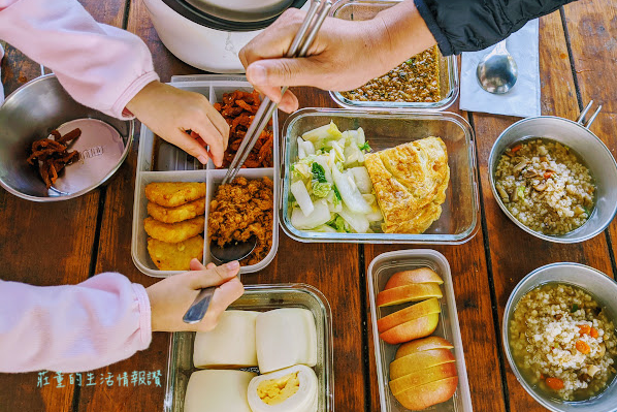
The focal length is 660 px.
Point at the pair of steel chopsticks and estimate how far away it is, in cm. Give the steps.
Location: (267, 103)
Edge pixels: (222, 184), (327, 0)
Apparent span = √((327 - 222)² + (184 - 0)²) = 212 px
Actual span ≈ 18.7 cm
Depth = focal length × actual span / apparent span = 660 × 18.7 / 212 = 58.2 cm
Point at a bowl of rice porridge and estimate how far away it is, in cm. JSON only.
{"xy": [579, 343], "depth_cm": 60.4}
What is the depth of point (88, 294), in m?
0.556
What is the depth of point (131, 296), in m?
0.560
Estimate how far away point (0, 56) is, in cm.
68.7
